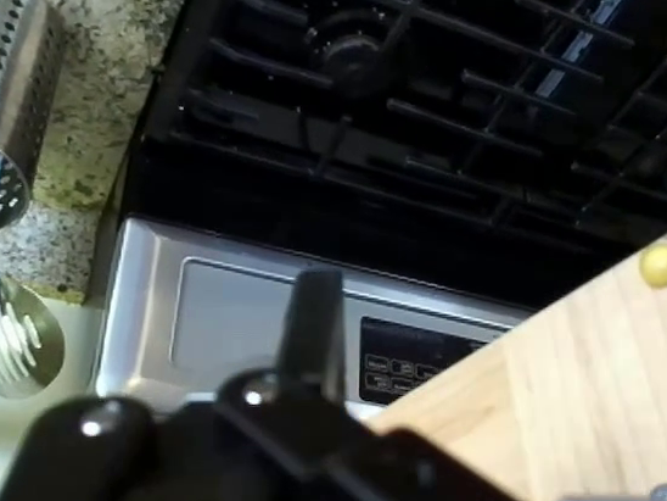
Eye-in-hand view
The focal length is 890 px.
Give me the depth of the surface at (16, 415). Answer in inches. It's roughly 30.7 in from the lens.
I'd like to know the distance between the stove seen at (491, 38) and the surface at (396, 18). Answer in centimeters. Somewhere around 8.5 cm.
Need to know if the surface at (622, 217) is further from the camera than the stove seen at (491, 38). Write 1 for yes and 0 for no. 1
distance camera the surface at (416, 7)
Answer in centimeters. Looks like 73.5 cm.
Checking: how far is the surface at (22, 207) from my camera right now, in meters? Its depth is about 0.676 m.
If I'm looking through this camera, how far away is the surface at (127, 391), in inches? Estimated at 27.1 in.
